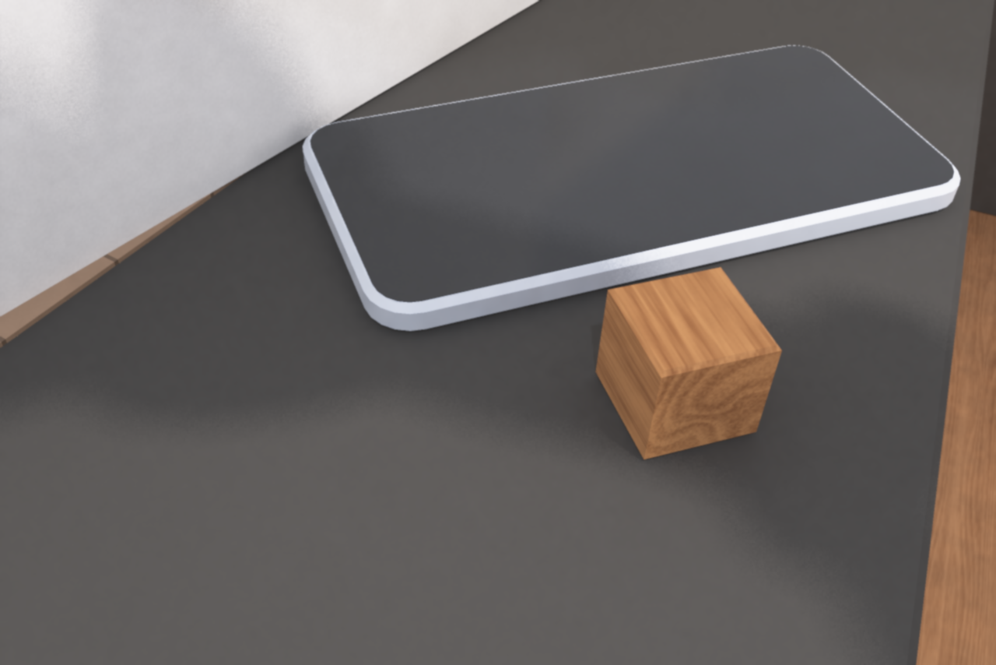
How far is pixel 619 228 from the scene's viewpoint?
25.2 cm

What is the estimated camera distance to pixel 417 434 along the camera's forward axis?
0.704 feet

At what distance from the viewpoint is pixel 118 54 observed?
226mm

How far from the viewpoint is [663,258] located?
247 millimetres

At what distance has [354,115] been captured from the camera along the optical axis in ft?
0.974

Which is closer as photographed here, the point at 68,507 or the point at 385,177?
the point at 68,507

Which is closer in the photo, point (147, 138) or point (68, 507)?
point (68, 507)

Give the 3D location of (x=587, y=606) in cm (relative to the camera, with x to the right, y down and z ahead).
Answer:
(1.6, 4.8, 18.8)

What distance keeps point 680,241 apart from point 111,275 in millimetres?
131

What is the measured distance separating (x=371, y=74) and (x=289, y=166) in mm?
39

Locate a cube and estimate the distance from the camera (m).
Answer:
(685, 361), 0.197 m

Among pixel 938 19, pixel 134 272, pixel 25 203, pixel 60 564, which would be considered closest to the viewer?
pixel 60 564

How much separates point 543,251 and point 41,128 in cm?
10.9

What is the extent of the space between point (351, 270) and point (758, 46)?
16.4cm

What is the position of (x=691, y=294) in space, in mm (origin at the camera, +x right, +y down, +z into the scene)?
(38, -7, 210)

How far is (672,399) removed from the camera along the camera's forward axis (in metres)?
0.201

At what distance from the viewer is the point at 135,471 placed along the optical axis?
8.07 inches

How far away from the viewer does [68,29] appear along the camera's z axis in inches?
8.40
